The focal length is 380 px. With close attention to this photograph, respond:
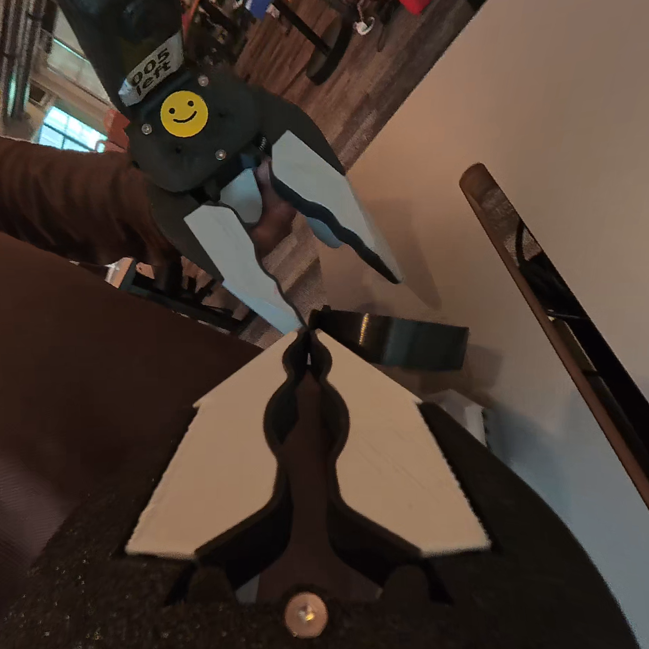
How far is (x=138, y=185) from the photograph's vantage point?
0.321 metres

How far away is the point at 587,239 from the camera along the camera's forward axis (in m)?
0.221

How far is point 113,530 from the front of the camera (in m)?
0.061

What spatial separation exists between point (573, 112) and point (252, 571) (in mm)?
310

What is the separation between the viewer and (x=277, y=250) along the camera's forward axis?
2441mm

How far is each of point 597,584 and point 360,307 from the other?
30.5 centimetres

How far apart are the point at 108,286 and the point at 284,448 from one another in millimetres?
181

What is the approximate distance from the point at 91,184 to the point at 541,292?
0.342m

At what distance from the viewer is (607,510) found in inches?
6.45

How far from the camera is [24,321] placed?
21.6 cm

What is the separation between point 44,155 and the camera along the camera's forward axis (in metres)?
0.318

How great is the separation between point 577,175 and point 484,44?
18.3 cm

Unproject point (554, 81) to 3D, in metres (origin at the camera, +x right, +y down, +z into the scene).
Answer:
(0.151, -0.155, 0.282)

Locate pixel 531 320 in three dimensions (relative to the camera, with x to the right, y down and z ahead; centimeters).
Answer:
(11.9, 0.1, 22.7)

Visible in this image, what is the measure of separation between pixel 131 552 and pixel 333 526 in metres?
0.037

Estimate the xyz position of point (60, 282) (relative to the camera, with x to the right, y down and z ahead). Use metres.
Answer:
(-0.180, -0.025, 0.256)

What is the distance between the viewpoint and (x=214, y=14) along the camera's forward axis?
194.90 inches

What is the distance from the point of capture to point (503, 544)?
0.062 metres

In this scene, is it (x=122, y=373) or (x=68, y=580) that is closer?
(x=68, y=580)

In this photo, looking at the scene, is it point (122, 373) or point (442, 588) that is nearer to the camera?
point (442, 588)
